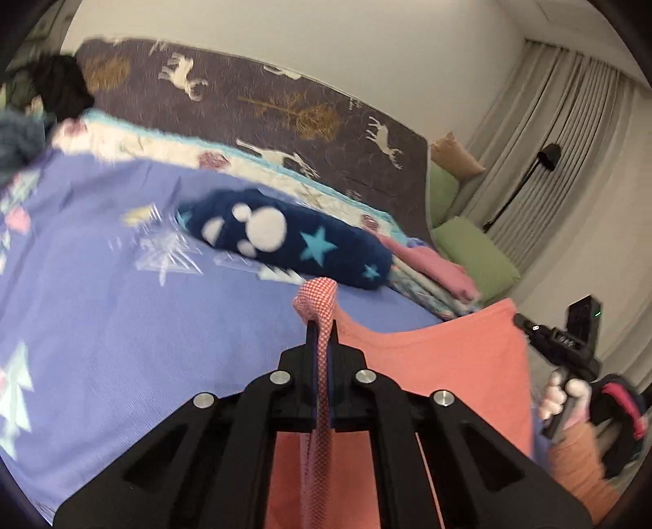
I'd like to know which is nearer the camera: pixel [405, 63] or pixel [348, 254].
pixel [348, 254]

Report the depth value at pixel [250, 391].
approx. 70 mm

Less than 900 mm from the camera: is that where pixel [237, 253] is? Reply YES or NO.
YES

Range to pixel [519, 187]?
approx. 1133 mm

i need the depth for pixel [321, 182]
approx. 848 mm

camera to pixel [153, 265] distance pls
approx. 248 mm

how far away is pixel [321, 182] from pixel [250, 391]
approx. 844 mm

